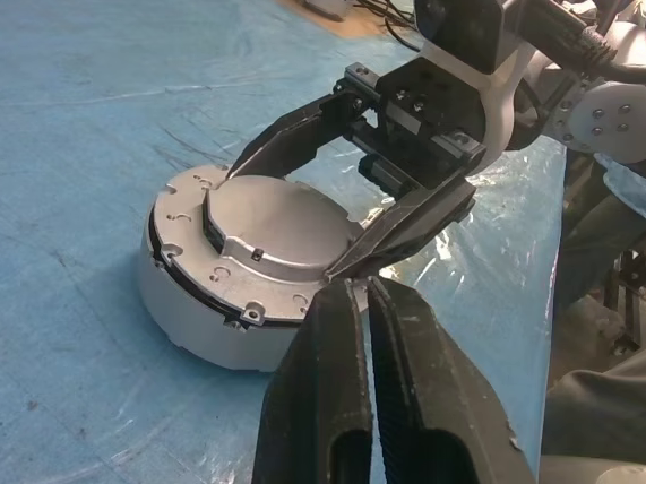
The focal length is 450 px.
**Looking at this photo, what's the depth of the surface at (487, 136)?**
19.4 centimetres

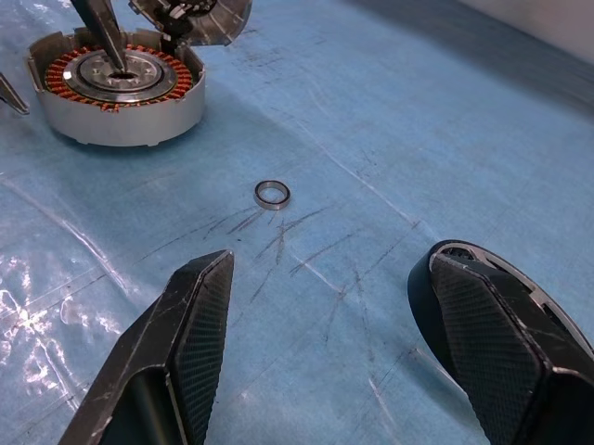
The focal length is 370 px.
**Looking at this photo, what's the depth of the surface at (326, 421)?**
13.5 centimetres

